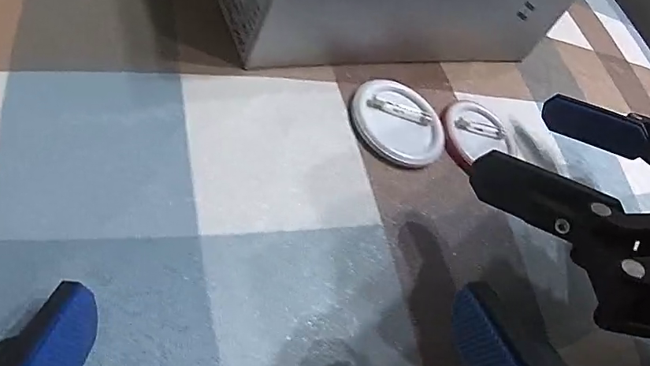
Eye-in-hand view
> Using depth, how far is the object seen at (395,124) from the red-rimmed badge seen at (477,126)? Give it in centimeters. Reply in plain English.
Looks like 4.7 centimetres.
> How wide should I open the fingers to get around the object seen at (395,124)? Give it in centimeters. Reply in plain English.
roughly 4.4 centimetres
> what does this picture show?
two round pin badges lie face down on a checked cloth near a silver box, with dark gripper parts reaching in from the edges.
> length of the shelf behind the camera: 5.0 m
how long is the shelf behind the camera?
the shelf behind the camera is 5.0 m long.
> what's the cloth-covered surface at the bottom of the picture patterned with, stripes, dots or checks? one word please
checks
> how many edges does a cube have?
twelve edges
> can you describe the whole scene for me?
a surface is covered with a cloth in blue, white and brown checks, and a silvery box-like object sits at the top. two round badges rest with their pins facing up just below it. black and blue gripper fingers come in from the bottom and the right, casting shadows on the cloth.
